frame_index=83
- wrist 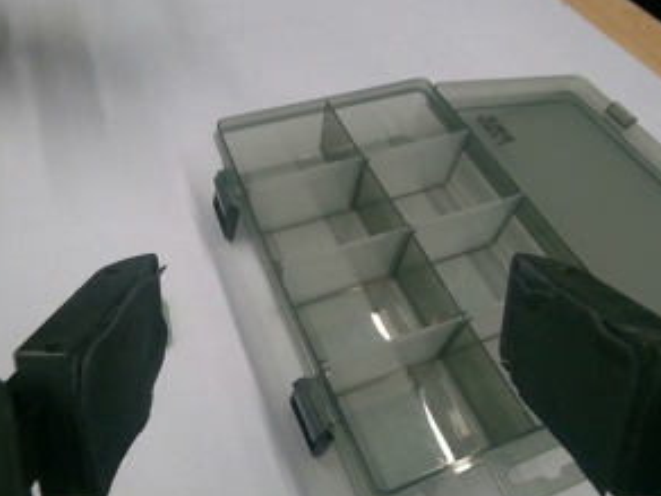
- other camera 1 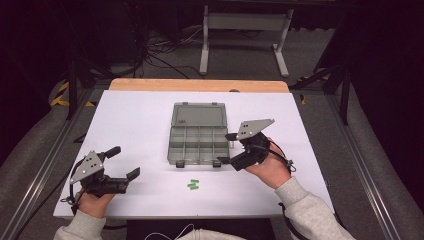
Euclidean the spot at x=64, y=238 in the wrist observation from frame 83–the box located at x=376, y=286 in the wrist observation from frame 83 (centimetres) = 16.9
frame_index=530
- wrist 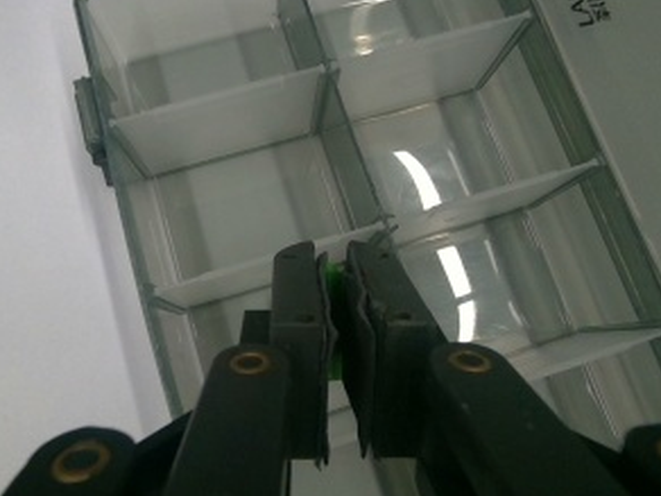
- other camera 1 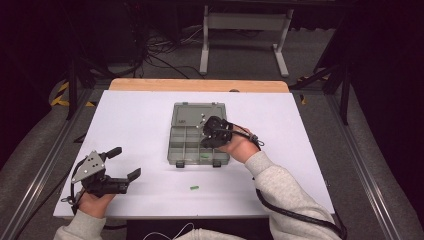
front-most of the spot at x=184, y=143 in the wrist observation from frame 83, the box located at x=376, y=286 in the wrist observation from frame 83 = box located at x=376, y=286 in the wrist observation from frame 83
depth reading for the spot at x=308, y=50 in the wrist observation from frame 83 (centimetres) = 37.5
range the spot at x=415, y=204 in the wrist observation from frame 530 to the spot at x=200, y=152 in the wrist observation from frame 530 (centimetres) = 7.7
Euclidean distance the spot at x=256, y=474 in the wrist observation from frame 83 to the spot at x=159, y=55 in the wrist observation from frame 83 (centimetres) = 29.6
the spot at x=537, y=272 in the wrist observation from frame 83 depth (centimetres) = 8.6
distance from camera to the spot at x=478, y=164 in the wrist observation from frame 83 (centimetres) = 27.9
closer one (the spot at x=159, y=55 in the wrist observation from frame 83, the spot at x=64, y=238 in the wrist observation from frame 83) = spot at x=64, y=238 in the wrist observation from frame 83
